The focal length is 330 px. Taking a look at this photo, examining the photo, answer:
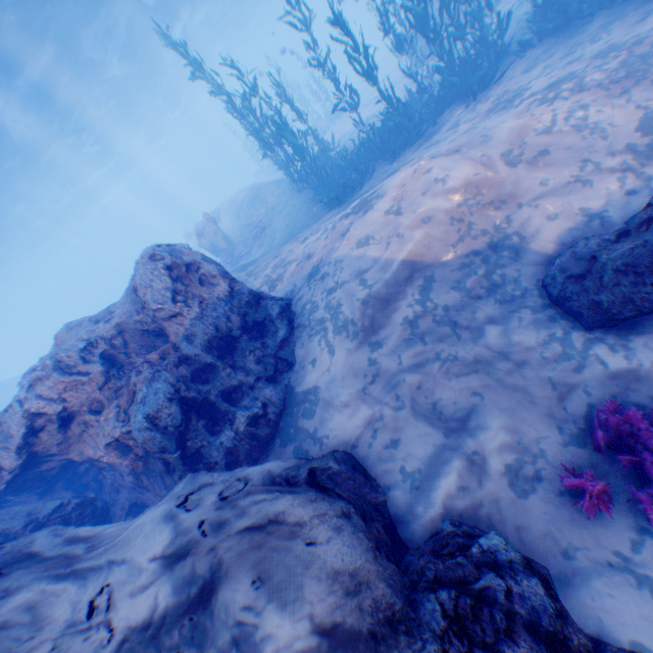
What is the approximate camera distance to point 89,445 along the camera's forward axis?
5.85m

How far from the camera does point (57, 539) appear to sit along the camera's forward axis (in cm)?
384

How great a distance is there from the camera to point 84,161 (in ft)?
101

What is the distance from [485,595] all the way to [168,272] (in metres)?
6.46

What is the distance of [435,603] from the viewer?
2596 mm

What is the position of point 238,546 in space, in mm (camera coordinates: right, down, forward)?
(-781, 1947, 2891)

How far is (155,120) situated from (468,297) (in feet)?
157

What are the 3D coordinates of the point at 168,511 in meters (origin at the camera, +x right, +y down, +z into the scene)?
(-1.65, 1.94, 3.42)

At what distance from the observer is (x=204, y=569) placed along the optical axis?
9.25 feet

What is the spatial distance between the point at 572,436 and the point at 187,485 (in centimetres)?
472

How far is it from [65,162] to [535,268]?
36.4 metres

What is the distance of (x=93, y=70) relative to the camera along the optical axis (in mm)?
20516

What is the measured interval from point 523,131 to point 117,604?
8958mm

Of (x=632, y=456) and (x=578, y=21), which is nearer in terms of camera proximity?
(x=632, y=456)

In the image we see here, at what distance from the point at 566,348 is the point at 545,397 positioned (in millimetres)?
784

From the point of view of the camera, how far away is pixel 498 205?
18.7 feet

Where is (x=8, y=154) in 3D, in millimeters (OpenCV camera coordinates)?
(-19499, -10548, 20031)

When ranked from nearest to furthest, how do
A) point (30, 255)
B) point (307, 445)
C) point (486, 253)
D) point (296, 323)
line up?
point (307, 445), point (486, 253), point (296, 323), point (30, 255)

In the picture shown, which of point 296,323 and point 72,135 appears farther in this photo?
point 72,135

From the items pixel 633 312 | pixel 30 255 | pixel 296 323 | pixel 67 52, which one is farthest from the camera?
pixel 30 255

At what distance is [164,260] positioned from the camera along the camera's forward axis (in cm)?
632

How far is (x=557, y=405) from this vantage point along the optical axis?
4102mm

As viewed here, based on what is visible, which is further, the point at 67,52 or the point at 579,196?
the point at 67,52
